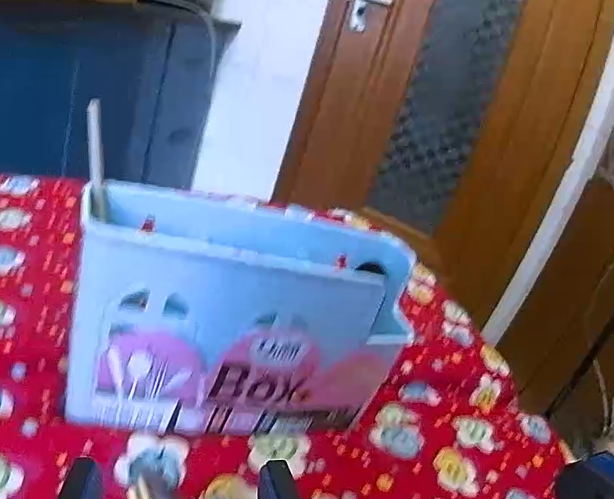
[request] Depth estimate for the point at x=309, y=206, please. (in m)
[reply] 1.615 m.
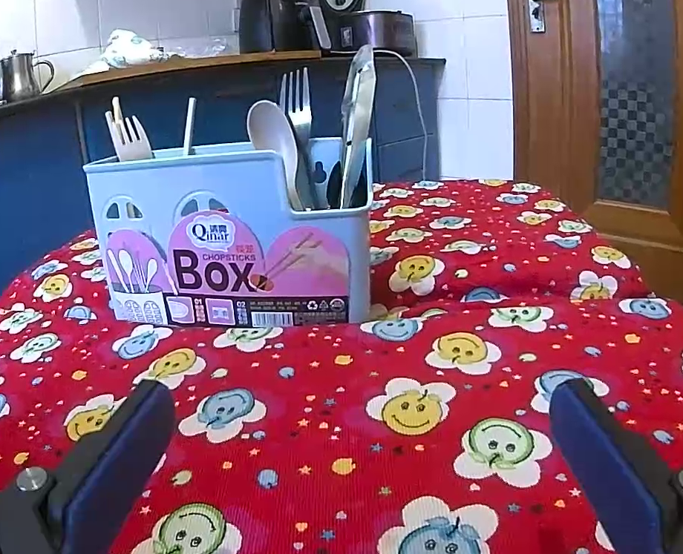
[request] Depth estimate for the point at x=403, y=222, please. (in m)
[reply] 0.429 m.
